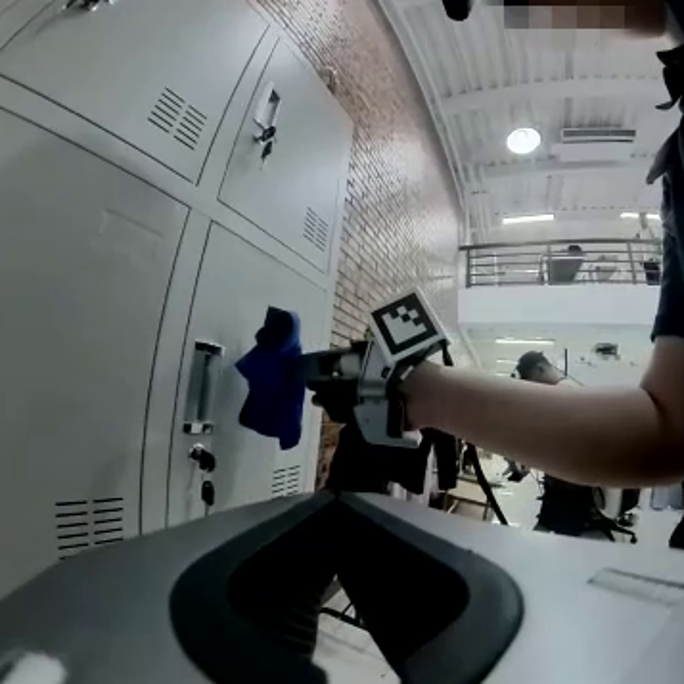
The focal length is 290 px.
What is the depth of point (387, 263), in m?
2.060
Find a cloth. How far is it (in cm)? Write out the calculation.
Location: (273, 376)
Opposite edges: (271, 307), (271, 437)
Size in the image = 437 − 307 = 130 px
Physical size ≈ 15.3 cm
Distance = focal length × physical size ÷ size in the image = 290 × 15.3 ÷ 130 = 34.1 cm
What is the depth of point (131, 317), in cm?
24.6
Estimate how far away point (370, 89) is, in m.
1.836
